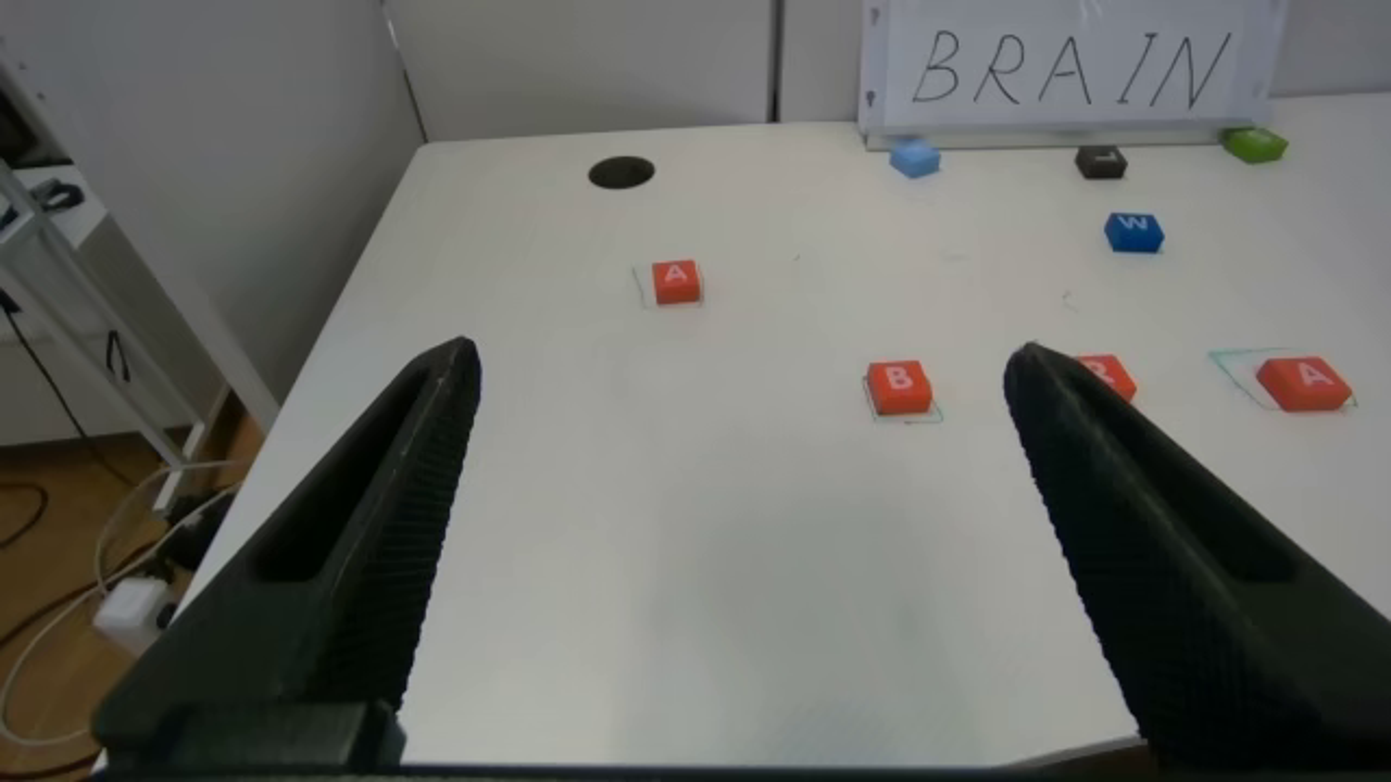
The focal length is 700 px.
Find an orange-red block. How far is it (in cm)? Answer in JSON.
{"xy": [900, 389], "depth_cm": 40.1}
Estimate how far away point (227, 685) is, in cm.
6.8
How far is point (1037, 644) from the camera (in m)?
0.308
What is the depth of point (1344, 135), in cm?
61.5
